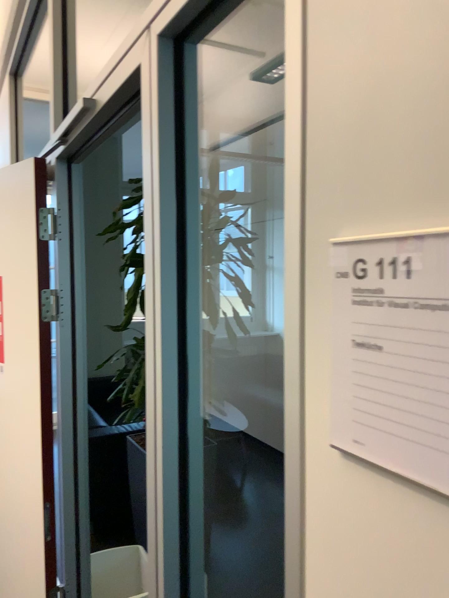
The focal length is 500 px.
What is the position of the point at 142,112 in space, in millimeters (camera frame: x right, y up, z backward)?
(-164, 366, -1006)

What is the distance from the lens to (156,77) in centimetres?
96

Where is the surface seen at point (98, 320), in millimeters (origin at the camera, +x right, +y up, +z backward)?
(-1229, -271, -4867)

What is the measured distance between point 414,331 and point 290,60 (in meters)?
0.34

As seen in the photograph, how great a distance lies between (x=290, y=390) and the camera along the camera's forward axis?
574 millimetres

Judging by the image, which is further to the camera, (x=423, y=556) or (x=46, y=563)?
(x=46, y=563)

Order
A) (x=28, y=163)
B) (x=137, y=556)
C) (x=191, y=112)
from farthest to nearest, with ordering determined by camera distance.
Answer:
(x=137, y=556)
(x=28, y=163)
(x=191, y=112)

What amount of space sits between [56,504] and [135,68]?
62.3 inches

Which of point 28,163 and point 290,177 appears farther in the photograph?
point 28,163

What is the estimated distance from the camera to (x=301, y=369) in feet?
1.81

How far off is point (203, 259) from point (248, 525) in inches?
71.4

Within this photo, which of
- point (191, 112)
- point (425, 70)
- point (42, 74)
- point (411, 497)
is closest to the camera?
point (425, 70)

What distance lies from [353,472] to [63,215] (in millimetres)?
1611

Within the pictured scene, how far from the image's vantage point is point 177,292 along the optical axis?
966mm

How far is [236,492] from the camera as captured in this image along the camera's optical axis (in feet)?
12.1

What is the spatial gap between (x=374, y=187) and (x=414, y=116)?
0.22ft

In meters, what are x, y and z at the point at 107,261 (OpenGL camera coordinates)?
(-1.14, 0.30, -4.86)

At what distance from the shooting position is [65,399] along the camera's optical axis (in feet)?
6.18

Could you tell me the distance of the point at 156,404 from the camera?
0.97 metres

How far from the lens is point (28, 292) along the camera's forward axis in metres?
1.93

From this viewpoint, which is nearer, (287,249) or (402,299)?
(402,299)

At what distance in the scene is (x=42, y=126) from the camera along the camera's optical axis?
11.7ft

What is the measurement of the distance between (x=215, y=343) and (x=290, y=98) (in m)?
2.07
